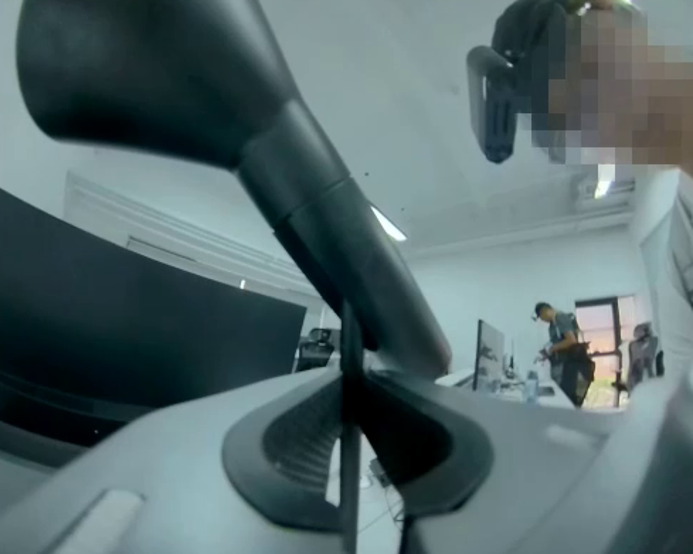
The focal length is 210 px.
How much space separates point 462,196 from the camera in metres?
3.17

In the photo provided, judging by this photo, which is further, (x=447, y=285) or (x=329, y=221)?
(x=447, y=285)

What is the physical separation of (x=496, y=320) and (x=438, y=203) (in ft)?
7.42

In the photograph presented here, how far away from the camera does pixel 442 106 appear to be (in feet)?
6.15

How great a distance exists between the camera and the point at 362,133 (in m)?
2.34

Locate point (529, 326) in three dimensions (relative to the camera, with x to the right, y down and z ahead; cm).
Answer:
(294.3, 81.9, 279.3)

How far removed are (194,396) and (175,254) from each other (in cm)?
323.5

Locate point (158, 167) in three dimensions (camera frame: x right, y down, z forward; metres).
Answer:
(-2.556, -1.465, 2.127)

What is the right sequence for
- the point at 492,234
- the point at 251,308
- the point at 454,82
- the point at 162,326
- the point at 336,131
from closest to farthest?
the point at 162,326 → the point at 251,308 → the point at 454,82 → the point at 336,131 → the point at 492,234

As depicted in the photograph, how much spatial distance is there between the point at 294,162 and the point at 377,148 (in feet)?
9.71

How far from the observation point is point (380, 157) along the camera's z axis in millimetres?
2682

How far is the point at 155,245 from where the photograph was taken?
7.725 feet

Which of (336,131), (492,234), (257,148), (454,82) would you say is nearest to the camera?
(257,148)

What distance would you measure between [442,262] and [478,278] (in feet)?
2.63

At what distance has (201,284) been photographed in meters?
0.30

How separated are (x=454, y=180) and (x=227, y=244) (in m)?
3.45

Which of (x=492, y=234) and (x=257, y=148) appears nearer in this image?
(x=257, y=148)

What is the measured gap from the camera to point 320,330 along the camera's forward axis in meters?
2.73

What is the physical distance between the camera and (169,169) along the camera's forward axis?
7.394ft

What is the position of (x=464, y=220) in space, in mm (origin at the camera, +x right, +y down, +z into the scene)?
(2276, -1089, 3749)

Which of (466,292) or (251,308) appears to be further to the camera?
(466,292)

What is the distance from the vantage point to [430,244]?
4466 mm

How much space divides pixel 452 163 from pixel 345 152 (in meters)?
1.52
